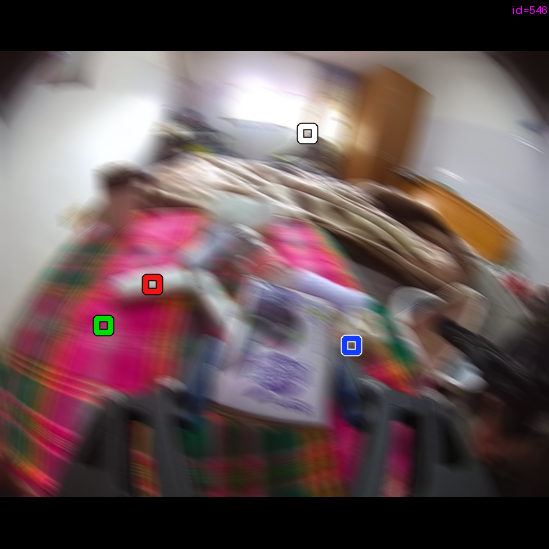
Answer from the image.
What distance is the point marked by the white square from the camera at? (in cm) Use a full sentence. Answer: Looking through the camera, the point marked by the white square is about 202.2 centimetres away.
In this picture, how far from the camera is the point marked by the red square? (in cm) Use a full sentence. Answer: The range from the camera to the point marked by the red square is 23.1 centimetres.
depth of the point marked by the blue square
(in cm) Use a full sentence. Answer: From the lens, the point marked by the blue square is about 16.7 centimetres away.
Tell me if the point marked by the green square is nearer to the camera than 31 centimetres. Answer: yep
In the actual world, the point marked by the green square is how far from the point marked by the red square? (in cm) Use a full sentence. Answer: The real-world distance between the point marked by the green square and the point marked by the red square is approximately 8.3 centimetres.
